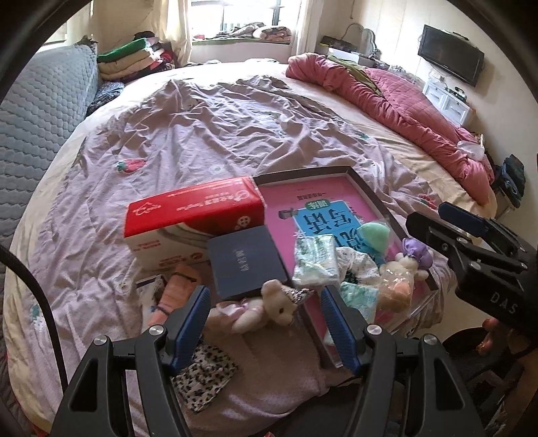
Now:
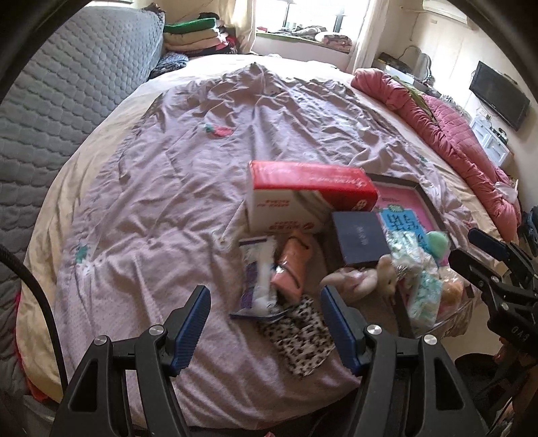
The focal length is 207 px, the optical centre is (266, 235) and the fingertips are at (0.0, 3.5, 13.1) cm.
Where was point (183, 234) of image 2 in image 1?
[98, 283]
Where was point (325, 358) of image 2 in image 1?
[214, 395]
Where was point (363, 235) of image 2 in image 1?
[244, 259]
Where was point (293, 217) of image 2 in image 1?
[174, 252]
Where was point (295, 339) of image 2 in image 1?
[183, 376]
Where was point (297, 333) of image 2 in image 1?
[185, 370]
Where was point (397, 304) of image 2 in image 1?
[311, 329]
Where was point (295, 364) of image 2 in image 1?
[187, 400]
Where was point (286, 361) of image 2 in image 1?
[180, 396]
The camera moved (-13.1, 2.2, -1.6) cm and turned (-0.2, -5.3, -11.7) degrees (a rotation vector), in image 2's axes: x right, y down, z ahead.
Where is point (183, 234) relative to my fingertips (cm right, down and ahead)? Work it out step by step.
Match in image 1: (98, 283)
Lens distortion: too large to triangulate
Estimated depth ≈ 26.9 cm
Right of the camera ≈ -11.5 cm
Down from the camera ≈ -0.1 cm
Offset = (right, down, depth) - fingertips = (-11.5, -0.1, 26.9) - (0.0, 3.5, 13.1) = (-11.5, -3.6, 13.8) cm
If I closed now, would that point be between the fingertips? no
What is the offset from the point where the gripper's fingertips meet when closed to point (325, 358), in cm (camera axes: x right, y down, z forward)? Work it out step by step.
Match in image 1: (214, 395)
Lens distortion: too large to triangulate
Estimated depth ≈ 18.3 cm
Right of the camera ≈ 6.1 cm
Down from the camera ≈ 12.9 cm
Offset = (right, down, depth) - fingertips = (6.1, 12.9, 18.3) - (0.0, 3.5, 13.1) = (6.1, 9.4, 5.2) cm
If I closed now, would that point be between the fingertips? no
